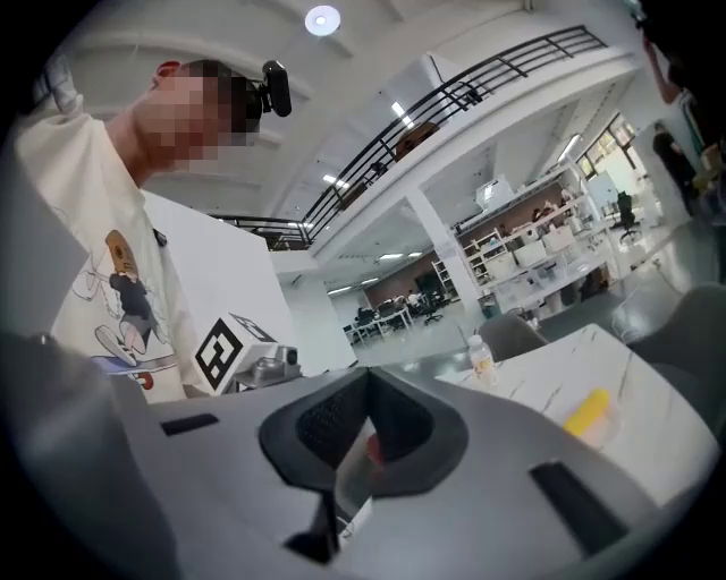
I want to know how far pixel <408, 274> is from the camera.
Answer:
536.1 cm
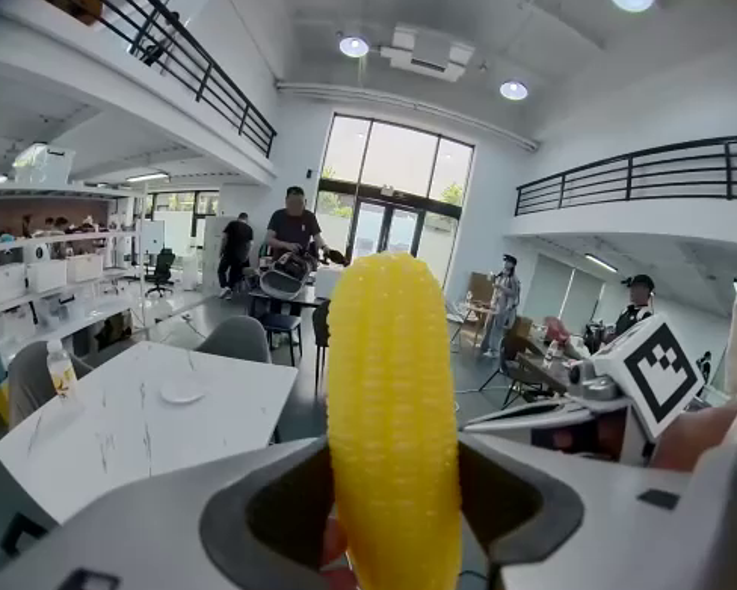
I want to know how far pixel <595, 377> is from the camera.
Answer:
13.2 cm
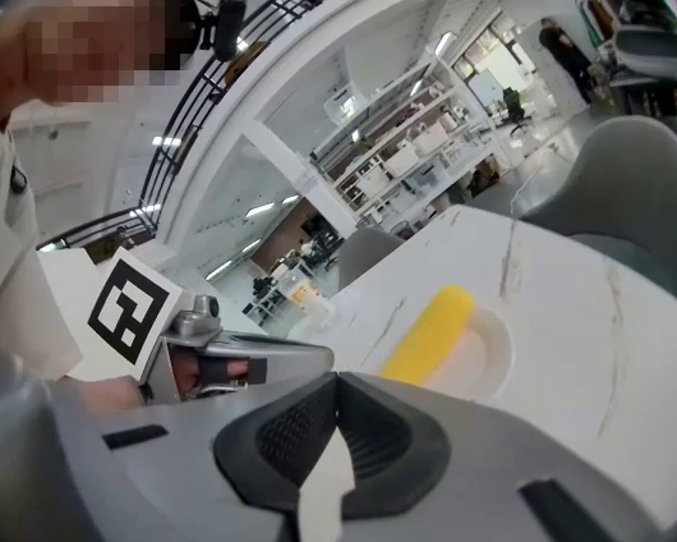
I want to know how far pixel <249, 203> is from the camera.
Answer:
439.7 cm
